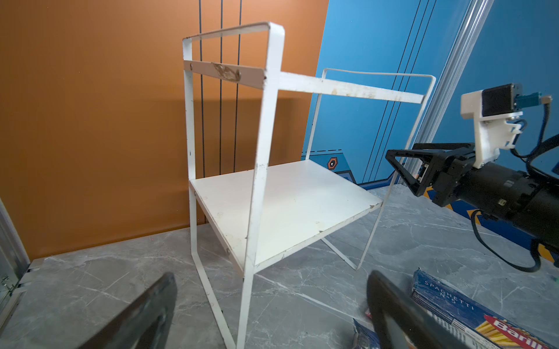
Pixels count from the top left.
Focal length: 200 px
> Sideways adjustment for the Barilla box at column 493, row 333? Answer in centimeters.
34.3 centimeters to the right
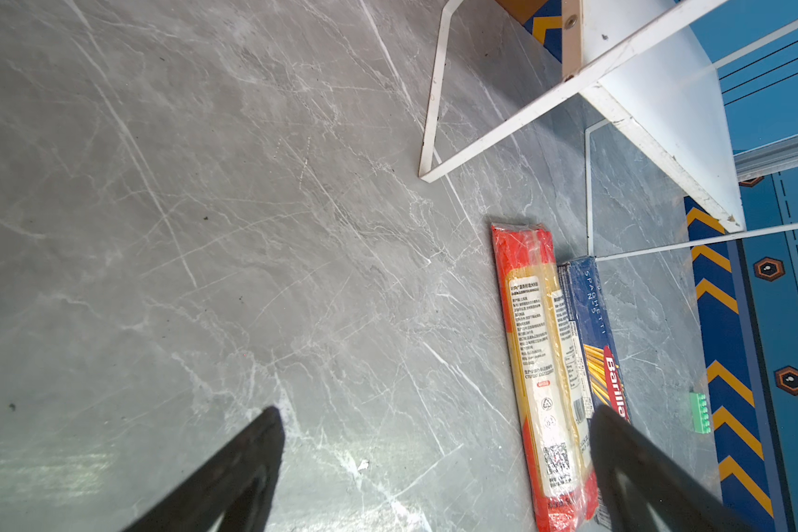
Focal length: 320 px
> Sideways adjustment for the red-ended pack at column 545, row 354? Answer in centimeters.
10.7 centimeters to the right
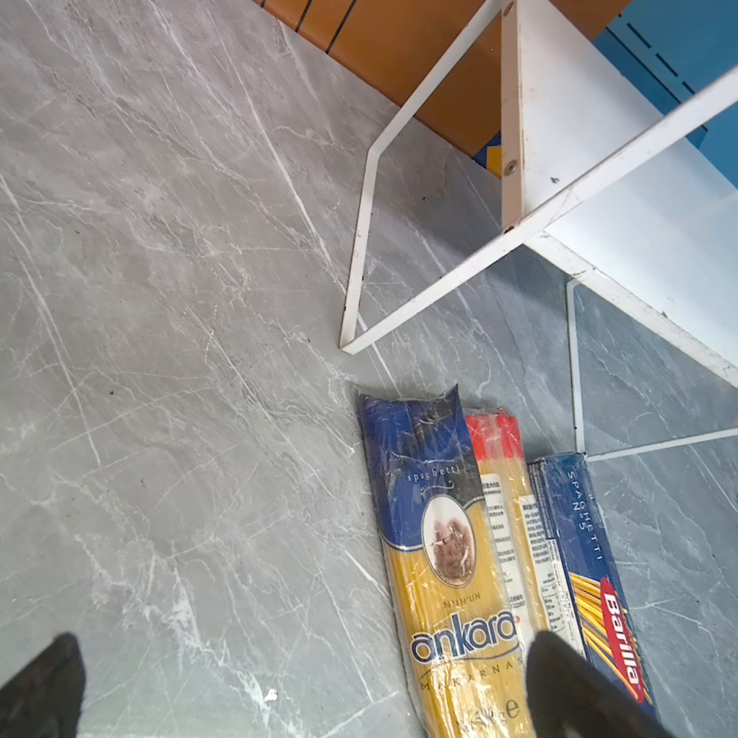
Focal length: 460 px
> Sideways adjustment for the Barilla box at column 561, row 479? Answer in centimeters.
21.7 centimeters to the right
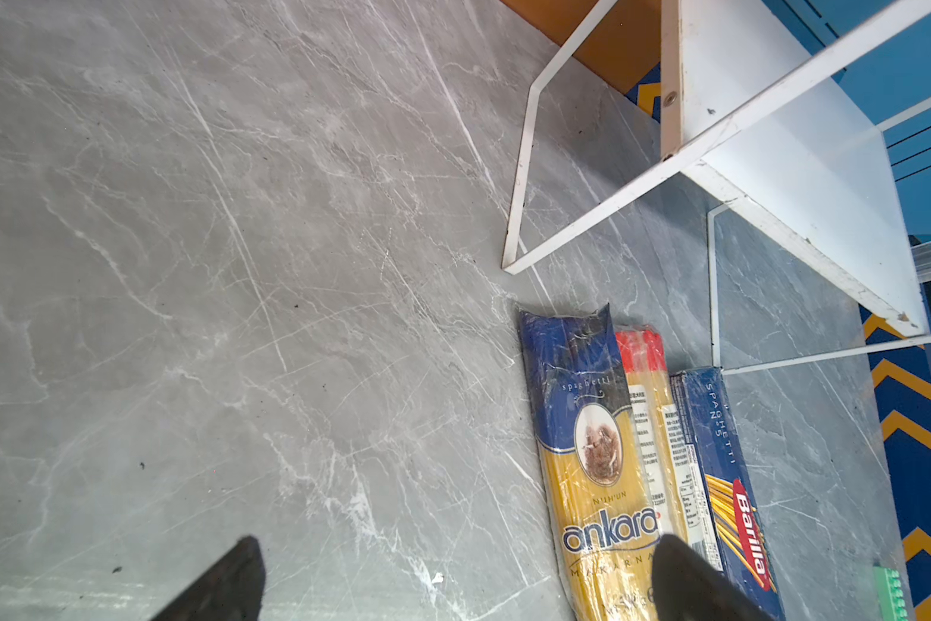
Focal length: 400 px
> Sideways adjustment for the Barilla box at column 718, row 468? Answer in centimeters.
23.2 centimeters to the right
